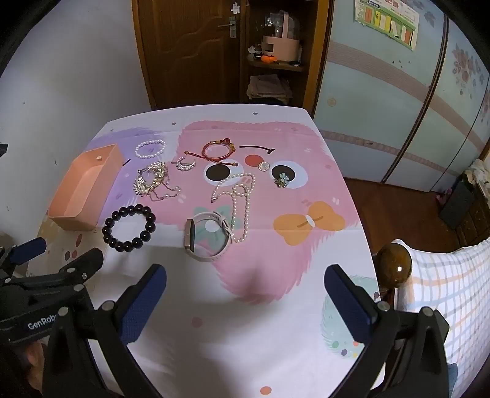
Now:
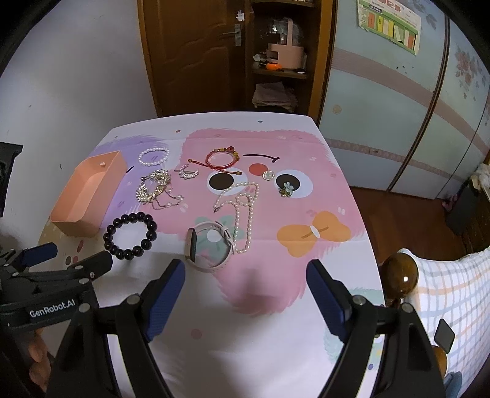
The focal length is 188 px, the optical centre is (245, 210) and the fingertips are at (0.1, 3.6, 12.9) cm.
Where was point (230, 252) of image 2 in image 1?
[228, 241]
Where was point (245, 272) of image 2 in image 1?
[243, 260]
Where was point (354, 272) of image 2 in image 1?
[349, 260]
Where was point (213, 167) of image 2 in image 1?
[210, 158]
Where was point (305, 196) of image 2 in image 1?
[300, 186]
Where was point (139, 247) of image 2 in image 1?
[138, 239]
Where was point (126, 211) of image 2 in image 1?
[125, 204]
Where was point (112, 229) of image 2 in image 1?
[111, 222]
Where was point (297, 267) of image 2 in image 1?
[294, 255]
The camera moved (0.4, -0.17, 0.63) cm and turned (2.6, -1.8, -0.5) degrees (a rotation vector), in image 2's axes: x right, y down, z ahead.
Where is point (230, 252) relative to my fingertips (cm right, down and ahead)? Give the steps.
Match in image 1: (228, 241)
Lens distortion: small
Without the rotation = (228, 241) rotated by (-2.6, 1.8, 0.5) degrees = (234, 250)
Disparity in x = 234 - 230 = 4 px, too small to triangulate
Estimated depth ≈ 21.8 cm
Right of the camera = (x - centre x) × depth / focal length = (230 - 245) × 21.8 / 188 = -1.7 cm
Down from the camera = (y - centre y) × depth / focal length = (252 - 210) × 21.8 / 188 = 4.9 cm
Offset = (right, down, depth) - fingertips = (-1.7, 4.9, 21.8) - (0.1, 3.6, 12.9) = (-1.8, 1.3, 8.9) cm
Between the fingers? no
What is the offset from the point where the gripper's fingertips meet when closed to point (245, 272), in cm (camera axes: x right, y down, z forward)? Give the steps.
Match in image 1: (243, 260)
Lens distortion: small
Without the rotation = (243, 260) rotated by (-2.6, 1.8, 0.5) degrees = (248, 269)
Disparity in x = 248 - 245 = 3 px, too small to triangulate
Estimated depth ≈ 21.8 cm
Right of the camera ≈ 0.0 cm
Down from the camera ≈ 7.4 cm
Offset = (right, down, depth) - fingertips = (0.0, 7.4, 21.8) - (0.1, 3.6, 12.9) = (-0.1, 3.8, 8.9) cm
Between the fingers? no
